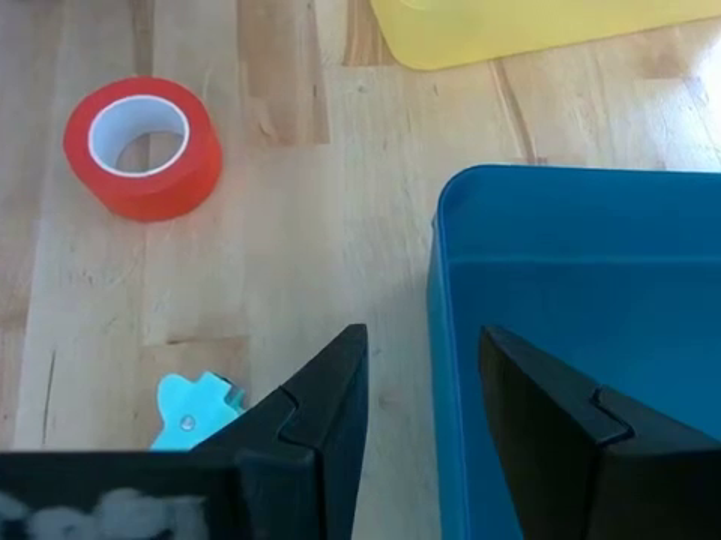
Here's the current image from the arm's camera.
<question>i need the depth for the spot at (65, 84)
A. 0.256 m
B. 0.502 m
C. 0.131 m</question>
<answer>A.</answer>
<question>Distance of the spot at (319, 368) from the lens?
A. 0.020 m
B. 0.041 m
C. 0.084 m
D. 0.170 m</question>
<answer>C.</answer>
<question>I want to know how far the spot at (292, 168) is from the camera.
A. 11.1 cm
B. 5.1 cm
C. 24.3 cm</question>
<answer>C.</answer>
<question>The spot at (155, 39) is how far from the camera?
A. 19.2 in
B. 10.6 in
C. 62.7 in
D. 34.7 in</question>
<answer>B.</answer>
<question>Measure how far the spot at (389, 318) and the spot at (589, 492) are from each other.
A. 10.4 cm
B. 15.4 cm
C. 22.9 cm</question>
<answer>B.</answer>
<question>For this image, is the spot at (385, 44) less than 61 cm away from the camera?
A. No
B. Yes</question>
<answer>B.</answer>
